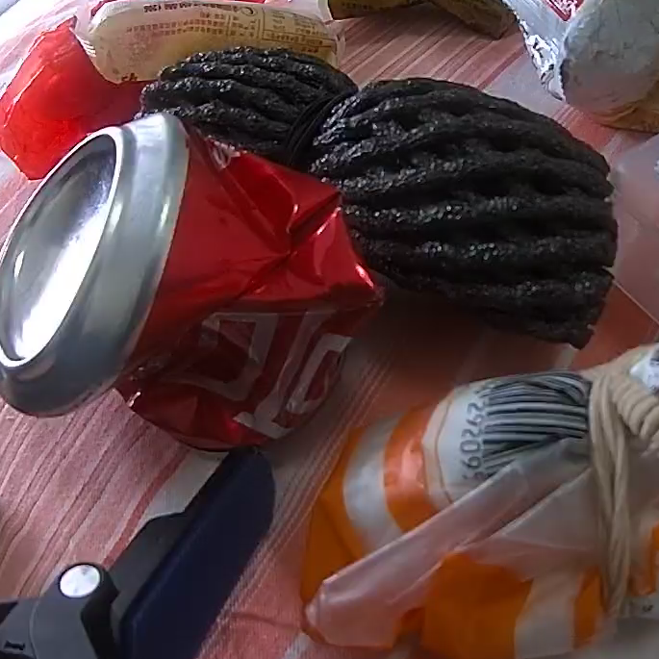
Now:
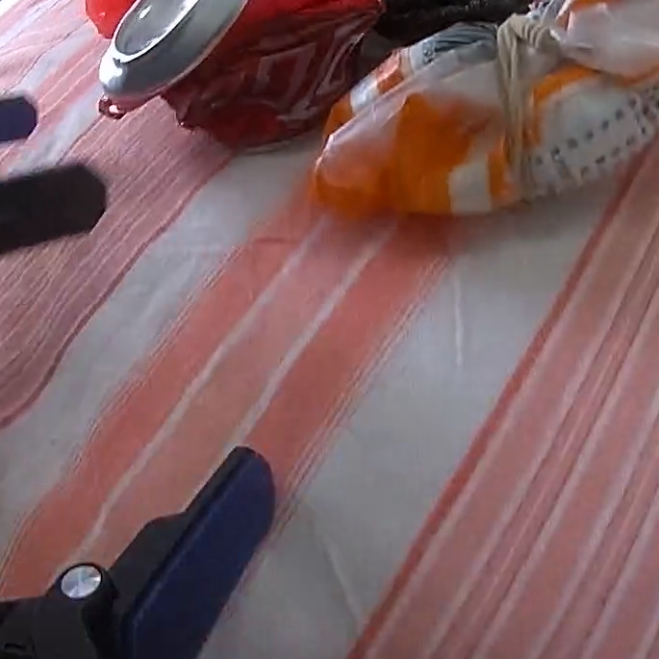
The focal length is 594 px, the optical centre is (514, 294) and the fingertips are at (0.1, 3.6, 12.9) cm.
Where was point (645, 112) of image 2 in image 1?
out of view
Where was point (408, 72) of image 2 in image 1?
[441, 493]
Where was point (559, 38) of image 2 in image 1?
out of view
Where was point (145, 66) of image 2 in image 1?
[36, 381]
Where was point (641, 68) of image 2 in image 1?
out of view
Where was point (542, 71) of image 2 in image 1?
out of view
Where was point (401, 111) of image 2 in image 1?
[438, 570]
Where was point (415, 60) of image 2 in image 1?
[448, 457]
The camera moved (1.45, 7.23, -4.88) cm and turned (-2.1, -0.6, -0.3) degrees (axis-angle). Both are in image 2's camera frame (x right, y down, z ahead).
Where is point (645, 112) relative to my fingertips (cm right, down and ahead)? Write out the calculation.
In image 1: out of view, so can't triangulate
Depth by eye ≈ 12.7 cm
Right of the camera ≈ 2.9 cm
Down from the camera ≈ -4.1 cm
Offset = (right, down, depth) - fingertips = (2.9, -4.1, 12.7) - (0.1, 3.6, 12.9) = (2.8, -7.7, -0.2) cm
Between the fingers? no
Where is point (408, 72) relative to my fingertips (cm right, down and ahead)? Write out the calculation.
In image 1: (441, 493)
Lens distortion: large, but it has little effect on this depth
Corrected for the turn = (441, 493) rotated by (2.1, 0.6, 0.3) degrees = (447, 468)
Parallax in y = 468 - 72 = 396 px
Pixels from centre = 468 - 294 = 174 px
Depth = (focal length * move down - pixels from centre * move ahead) / parallax = (594 * 7.23 - 174 * (-4.88)) / 396 = (4294.62 - (-849.12)) / 396 = 5143.74 / 396 = 13.0 cm
Right of the camera ≈ -2.5 cm
Down from the camera ≈ -5.2 cm
Offset = (right, down, depth) - fingertips = (-2.5, -5.2, 13.0) - (0.1, 3.6, 12.9) = (-2.6, -8.8, 0.1) cm
Between the fingers? no
